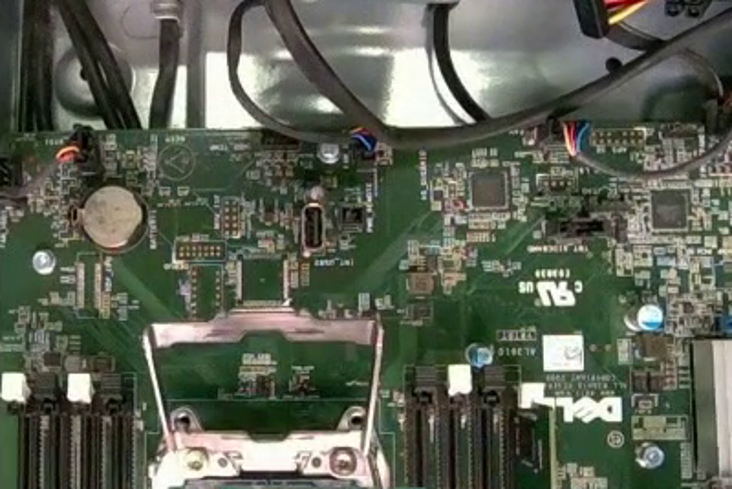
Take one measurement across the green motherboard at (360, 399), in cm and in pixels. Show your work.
True size ≈ 21.7 cm
Opposite edges: (2, 395), (694, 403)
Size in pixels = √((694 - 2)² + (403 - 395)²) = 692 px
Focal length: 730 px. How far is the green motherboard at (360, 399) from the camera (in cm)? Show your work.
Distance from the camera = focal length × true size / size in pixels = 730 × 21.7 / 692 = 22.9 cm
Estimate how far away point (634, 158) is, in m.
0.236
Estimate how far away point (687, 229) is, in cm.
23.3
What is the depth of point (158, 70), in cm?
26.0
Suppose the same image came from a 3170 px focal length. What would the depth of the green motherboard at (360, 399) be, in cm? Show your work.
Distance from the camera = focal length × true size / size in pixels = 3170 × 21.7 / 692 = 99.4 cm
